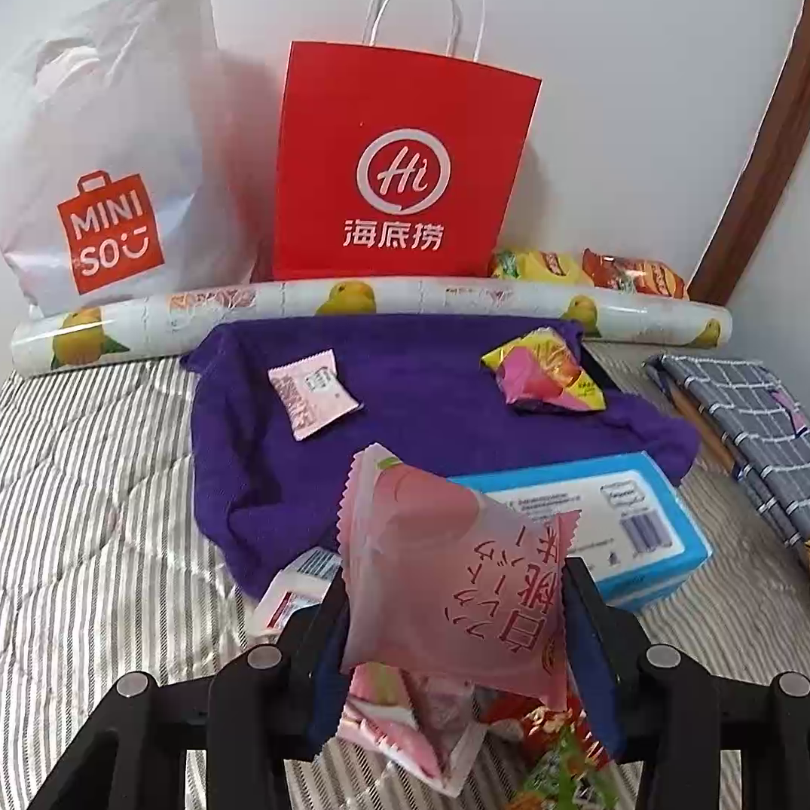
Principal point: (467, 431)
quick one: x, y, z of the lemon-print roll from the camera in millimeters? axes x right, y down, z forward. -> -90, -123, 380
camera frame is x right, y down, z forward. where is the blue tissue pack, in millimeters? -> 82, 40, 245
